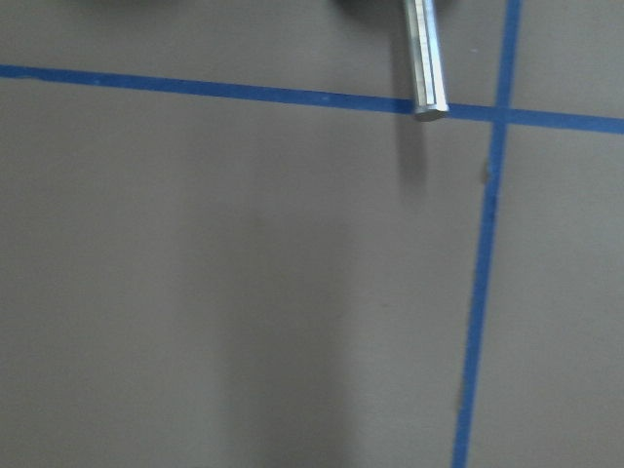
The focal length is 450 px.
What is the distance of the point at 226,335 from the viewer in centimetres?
33.0

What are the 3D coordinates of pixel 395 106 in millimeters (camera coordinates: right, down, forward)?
(57, -87, 310)

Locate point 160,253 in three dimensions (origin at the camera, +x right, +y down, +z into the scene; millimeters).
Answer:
(-113, 15, 333)

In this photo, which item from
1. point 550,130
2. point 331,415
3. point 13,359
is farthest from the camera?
point 13,359

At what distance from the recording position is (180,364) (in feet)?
1.100

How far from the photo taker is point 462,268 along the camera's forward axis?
31.0 centimetres

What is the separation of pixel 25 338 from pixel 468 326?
333 mm

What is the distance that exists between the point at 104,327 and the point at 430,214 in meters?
0.255

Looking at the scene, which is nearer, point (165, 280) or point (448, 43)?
point (448, 43)

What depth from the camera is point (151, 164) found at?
0.331 m

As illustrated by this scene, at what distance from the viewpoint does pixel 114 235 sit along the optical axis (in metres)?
0.337

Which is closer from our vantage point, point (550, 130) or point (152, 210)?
point (550, 130)

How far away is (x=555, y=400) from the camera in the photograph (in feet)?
1.009

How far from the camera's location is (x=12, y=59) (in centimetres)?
34.0

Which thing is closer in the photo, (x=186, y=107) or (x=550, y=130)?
(x=550, y=130)

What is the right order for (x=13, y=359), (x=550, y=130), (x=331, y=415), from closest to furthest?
(x=550, y=130)
(x=331, y=415)
(x=13, y=359)

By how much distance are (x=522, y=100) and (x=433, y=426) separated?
9.13 inches

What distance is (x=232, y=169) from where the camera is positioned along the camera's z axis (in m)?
0.325

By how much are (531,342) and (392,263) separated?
108mm

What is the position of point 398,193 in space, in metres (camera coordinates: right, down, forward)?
(0.059, -0.027, 0.313)

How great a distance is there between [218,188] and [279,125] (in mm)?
63

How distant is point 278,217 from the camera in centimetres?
32.3

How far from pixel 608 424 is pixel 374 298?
179 millimetres
